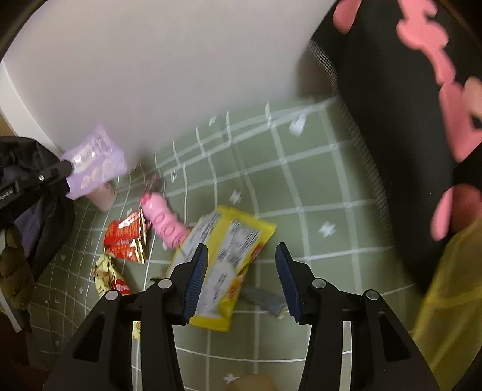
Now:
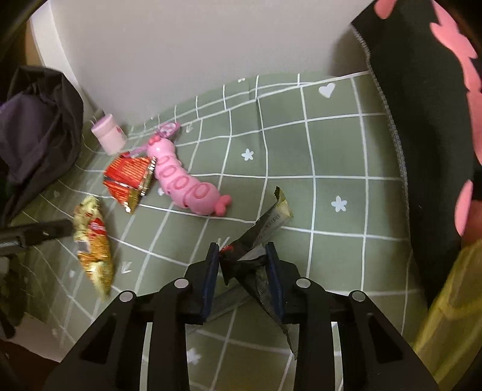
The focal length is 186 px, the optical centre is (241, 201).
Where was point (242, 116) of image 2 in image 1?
[221, 158]
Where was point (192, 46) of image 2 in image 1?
[156, 93]
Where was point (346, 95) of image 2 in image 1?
[317, 130]
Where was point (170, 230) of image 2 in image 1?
hidden
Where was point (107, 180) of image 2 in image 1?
[112, 243]
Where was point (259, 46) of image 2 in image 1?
[222, 81]
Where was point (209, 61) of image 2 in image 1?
[177, 106]
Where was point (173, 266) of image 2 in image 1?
hidden
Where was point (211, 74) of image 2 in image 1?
[181, 117]
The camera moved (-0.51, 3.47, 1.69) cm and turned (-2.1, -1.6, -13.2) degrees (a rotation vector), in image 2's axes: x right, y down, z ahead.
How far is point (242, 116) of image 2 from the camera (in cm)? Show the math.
Match in image 1: (221, 158)
Lens distortion: too large to triangulate
Depth by eye ≈ 18.7 cm
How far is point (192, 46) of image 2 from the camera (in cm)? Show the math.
Match in image 1: (156, 93)
Lens distortion: too large to triangulate
Depth by eye ≈ 17.1 cm
